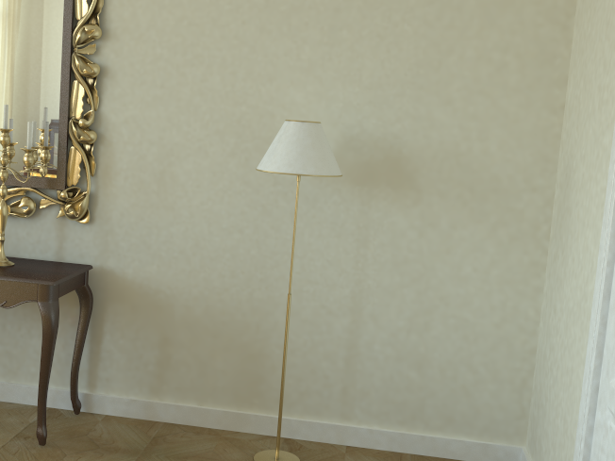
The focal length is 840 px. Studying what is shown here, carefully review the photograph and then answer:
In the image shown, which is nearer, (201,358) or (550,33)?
(550,33)

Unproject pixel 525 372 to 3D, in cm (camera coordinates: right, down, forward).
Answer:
(102, 67, 400)

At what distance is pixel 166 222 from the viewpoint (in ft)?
13.4

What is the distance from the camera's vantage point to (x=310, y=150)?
3535 millimetres

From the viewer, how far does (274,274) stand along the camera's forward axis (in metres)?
4.06

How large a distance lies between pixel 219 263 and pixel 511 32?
1.73 meters

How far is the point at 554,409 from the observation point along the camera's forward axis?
3.51 m

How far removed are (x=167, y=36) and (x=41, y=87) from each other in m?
0.67

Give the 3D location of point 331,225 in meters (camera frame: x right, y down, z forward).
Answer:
(0.11, -0.02, 4.01)

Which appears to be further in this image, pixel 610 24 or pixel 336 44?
pixel 336 44

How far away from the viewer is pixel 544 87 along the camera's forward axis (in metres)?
3.84

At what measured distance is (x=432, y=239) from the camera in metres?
3.97

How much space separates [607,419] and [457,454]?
137cm

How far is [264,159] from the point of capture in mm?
3605

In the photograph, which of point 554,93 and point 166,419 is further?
point 166,419

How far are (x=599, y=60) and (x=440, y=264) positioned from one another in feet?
3.86

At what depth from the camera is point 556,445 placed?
11.2ft

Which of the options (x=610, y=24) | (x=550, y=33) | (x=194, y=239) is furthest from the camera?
(x=194, y=239)

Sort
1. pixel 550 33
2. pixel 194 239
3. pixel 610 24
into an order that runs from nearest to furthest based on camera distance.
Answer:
1. pixel 610 24
2. pixel 550 33
3. pixel 194 239

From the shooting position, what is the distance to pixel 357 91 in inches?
154

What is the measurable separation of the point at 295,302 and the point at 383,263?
0.46 meters

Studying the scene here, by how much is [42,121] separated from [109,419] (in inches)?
60.0

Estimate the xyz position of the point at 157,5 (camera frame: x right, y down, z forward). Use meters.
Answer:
(-0.72, -1.08, 3.96)
